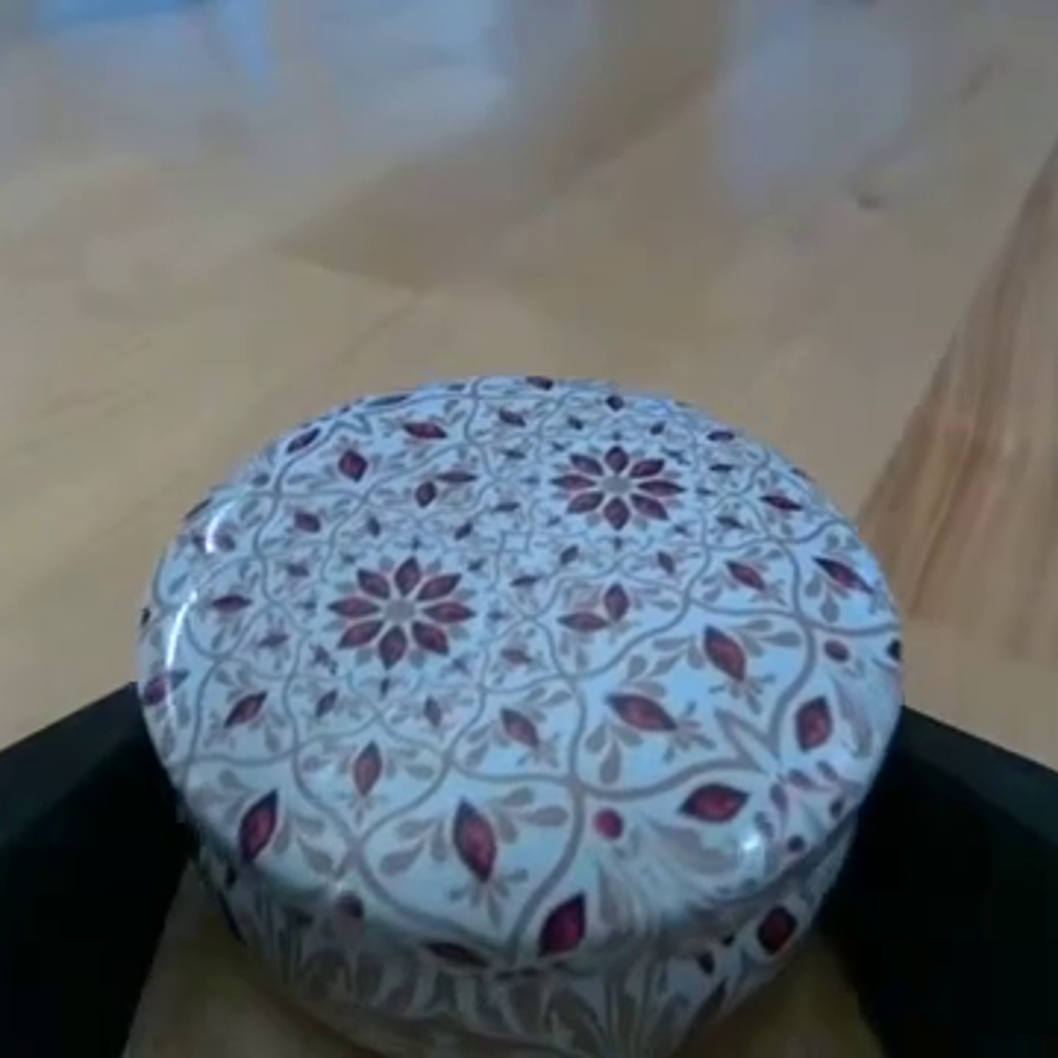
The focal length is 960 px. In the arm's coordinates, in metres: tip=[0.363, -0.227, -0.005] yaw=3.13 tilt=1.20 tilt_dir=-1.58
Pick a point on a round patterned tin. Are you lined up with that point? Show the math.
Round patterned tin: at (521, 692)
Where the gripper would land if it went straight down: (485, 704)
Error right in the picture ~ 0.000 m
Error up in the picture ~ -0.021 m
Picture right, in the arm's axes = (cos(yaw), sin(yaw)) = (cos(3.13), sin(3.13)) = (-1.000, 0.012)
Picture up, in the arm's axes = (-sin(yaw), cos(yaw)) = (-0.012, -1.000)
Move = error right * picture right + error up * picture up = 0.000 * (-1.000, 0.012) + (-0.021) * (-0.012, -1.000) = (0.000, 0.021) m
Target = tip + move = (0.363, -0.227) + (0.000, 0.021) = (0.363, -0.206) m
Length of the move = sqrt(0.000**2 + 0.021**2) = 0.021 m
Lined up (within 0.02 m)? 0.021 >= 0.02, so no
